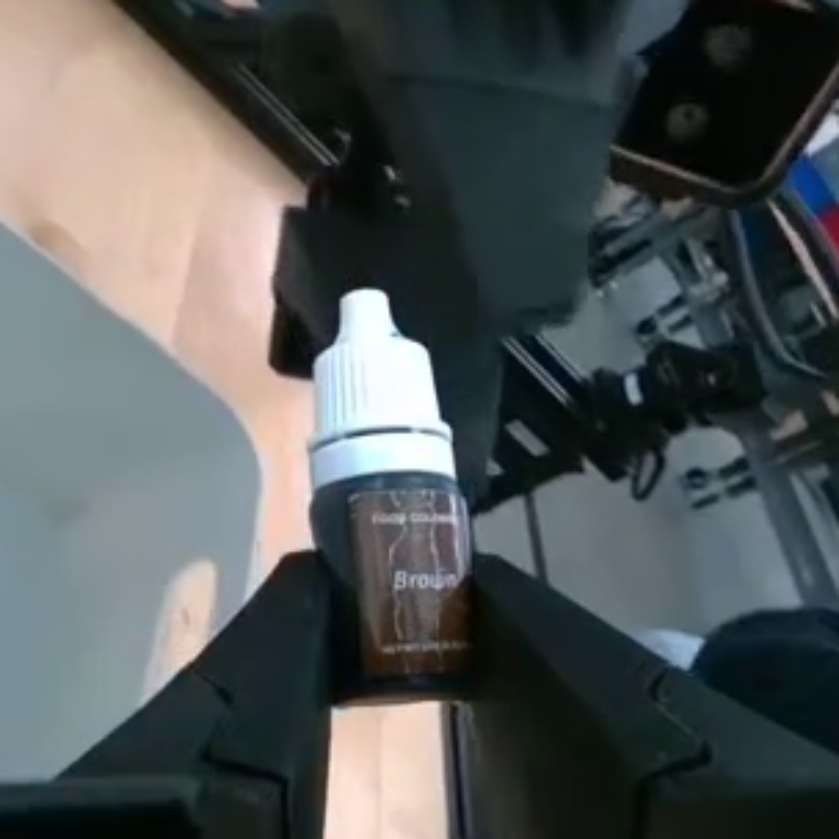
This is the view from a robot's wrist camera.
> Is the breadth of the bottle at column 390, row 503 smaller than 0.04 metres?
yes
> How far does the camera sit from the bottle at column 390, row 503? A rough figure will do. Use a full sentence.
The camera is separated from the bottle at column 390, row 503 by 0.10 metres.
